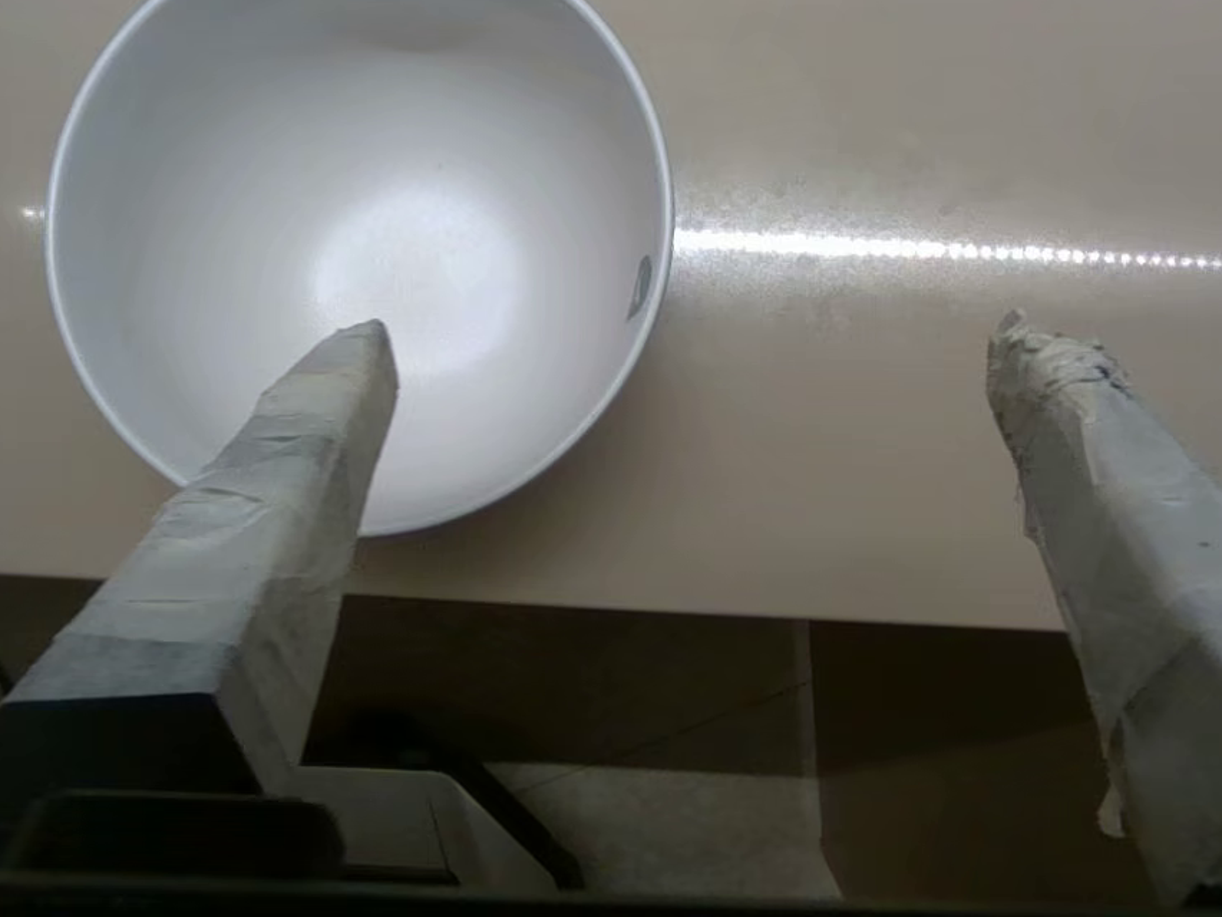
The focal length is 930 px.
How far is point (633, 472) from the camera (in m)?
0.224
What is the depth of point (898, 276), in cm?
22.8
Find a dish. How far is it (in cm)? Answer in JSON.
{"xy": [349, 170], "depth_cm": 20.9}
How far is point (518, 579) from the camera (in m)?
0.222
